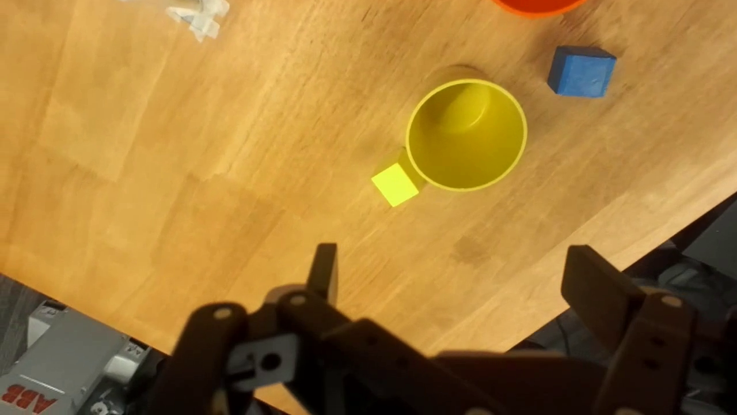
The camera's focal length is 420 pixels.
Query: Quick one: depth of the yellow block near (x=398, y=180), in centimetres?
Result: Depth: 35.4 centimetres.
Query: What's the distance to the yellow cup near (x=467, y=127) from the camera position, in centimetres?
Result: Close to 34.8 centimetres.
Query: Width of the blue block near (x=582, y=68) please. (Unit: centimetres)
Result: Probably around 4.0 centimetres.
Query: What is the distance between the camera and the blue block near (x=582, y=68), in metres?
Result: The camera is 0.295 metres from the blue block near (x=582, y=68).
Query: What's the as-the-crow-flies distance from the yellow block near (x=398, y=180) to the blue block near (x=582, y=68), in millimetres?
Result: I get 157 millimetres.
